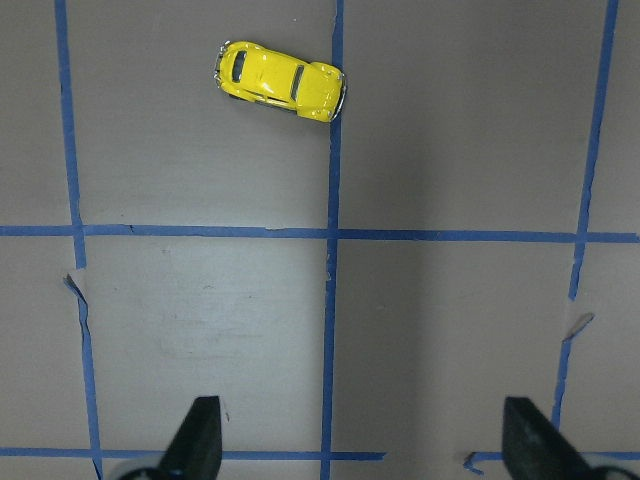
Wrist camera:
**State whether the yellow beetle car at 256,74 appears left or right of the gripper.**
Left

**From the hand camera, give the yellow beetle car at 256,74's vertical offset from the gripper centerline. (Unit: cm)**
17.4 centimeters up

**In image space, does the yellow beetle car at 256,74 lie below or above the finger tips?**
Above

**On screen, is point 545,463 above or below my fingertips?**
Below

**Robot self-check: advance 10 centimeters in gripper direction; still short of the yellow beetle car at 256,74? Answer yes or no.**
Yes

